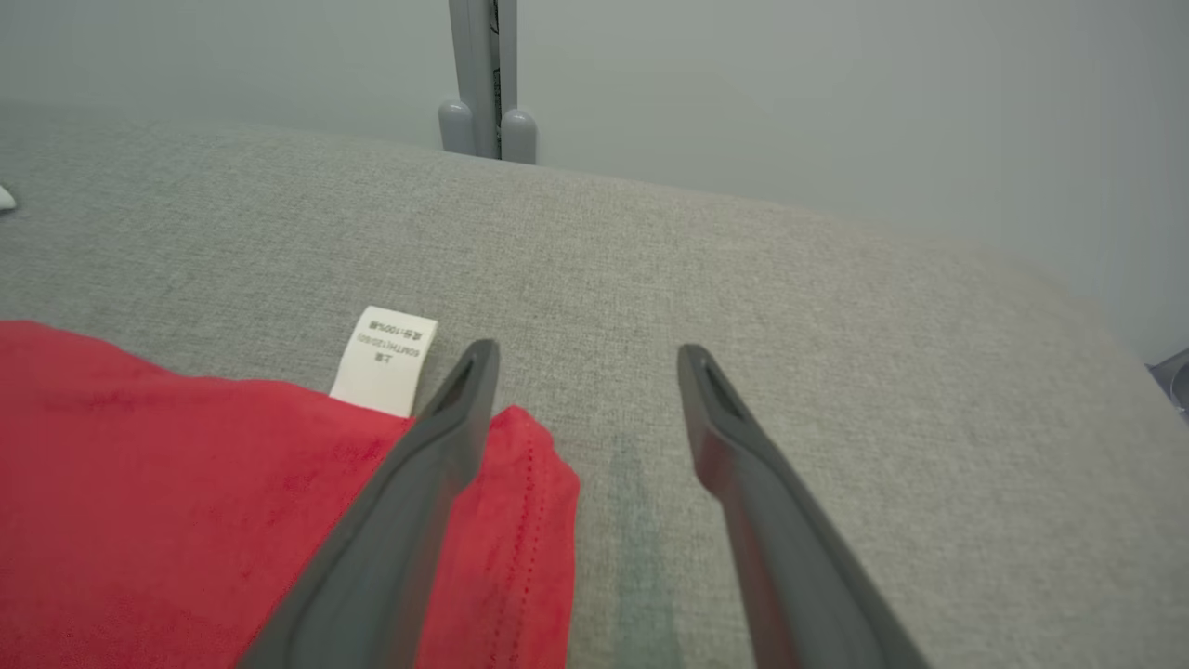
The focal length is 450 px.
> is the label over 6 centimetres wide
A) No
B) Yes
A
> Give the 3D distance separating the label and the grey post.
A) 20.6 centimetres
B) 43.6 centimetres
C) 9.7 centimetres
B
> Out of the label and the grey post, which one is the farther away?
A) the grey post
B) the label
A
